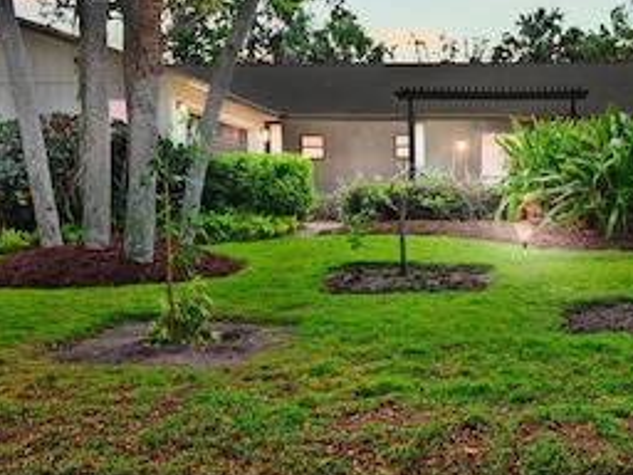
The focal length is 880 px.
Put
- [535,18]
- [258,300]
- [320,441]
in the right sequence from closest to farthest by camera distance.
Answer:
1. [320,441]
2. [258,300]
3. [535,18]

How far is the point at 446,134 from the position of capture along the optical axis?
957 inches

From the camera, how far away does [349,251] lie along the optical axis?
1106 cm

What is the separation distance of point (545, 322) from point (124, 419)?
3.26 metres

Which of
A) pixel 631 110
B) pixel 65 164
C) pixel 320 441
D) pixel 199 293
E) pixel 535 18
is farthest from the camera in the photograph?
pixel 535 18

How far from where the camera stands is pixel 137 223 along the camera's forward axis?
9543mm

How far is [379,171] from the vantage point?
24.8m

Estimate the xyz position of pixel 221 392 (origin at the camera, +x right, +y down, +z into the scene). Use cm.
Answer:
(-50, 83, 497)

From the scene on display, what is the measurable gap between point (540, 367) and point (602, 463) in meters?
1.63

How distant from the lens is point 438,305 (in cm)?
733

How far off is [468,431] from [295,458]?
32.6 inches

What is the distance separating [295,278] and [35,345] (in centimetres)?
312

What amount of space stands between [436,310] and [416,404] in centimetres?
262

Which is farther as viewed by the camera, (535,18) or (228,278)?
(535,18)

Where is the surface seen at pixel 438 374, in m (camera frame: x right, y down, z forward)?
(0.73, 0.80, 5.17)

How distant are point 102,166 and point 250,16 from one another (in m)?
2.76

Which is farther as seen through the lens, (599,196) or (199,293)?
(599,196)

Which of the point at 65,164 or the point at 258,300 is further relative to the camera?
the point at 65,164

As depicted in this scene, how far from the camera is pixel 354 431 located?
4.21 metres

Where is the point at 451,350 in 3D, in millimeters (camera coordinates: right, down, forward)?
(898, 735, 5781)

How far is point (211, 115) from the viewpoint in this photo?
10.9 metres

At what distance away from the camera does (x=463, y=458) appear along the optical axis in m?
3.81

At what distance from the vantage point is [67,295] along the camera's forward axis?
848cm
